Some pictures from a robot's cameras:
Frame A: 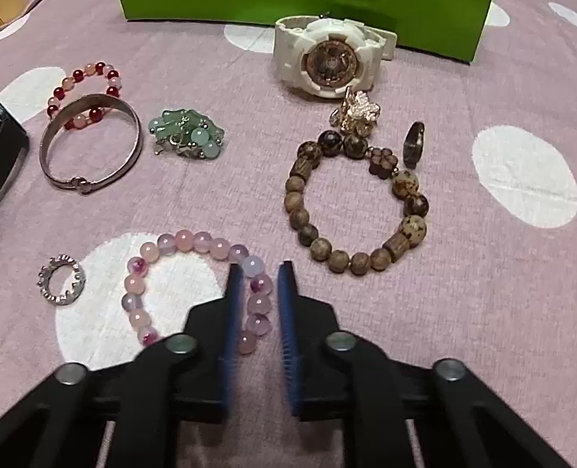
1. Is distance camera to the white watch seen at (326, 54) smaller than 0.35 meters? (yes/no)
yes
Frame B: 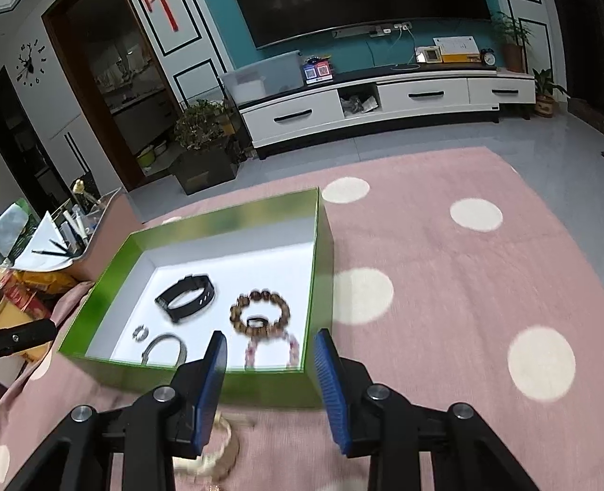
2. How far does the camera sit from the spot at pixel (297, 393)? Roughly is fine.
Seen from the camera, the spot at pixel (297, 393) lies at a depth of 0.18 meters.
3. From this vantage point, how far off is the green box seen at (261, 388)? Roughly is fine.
Judging by eye, the green box seen at (261, 388) is 0.17 meters from the camera.
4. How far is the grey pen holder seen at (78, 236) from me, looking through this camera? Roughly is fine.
In camera coordinates, the grey pen holder seen at (78, 236) has a depth of 0.41 meters.
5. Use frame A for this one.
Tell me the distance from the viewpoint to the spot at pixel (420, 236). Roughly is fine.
In camera coordinates, the spot at pixel (420, 236) has a depth of 0.13 meters.
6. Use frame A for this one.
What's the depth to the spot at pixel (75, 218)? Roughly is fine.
The spot at pixel (75, 218) appears at a camera distance of 0.15 meters.
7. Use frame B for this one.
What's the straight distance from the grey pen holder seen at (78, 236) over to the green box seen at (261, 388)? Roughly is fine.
A string stretched from the grey pen holder seen at (78, 236) to the green box seen at (261, 388) would measure 0.46 meters.
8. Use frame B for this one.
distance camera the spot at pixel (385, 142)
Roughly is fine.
The depth of the spot at pixel (385, 142) is 1.59 meters.
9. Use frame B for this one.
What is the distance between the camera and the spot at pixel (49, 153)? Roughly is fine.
The depth of the spot at pixel (49, 153) is 2.07 meters.
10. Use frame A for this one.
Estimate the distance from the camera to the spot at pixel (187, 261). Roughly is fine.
The spot at pixel (187, 261) sits 0.14 meters from the camera.
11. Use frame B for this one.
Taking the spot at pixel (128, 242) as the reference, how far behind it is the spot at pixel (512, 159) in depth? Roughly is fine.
From the camera, the spot at pixel (512, 159) is more distant than the spot at pixel (128, 242) by 0.82 meters.
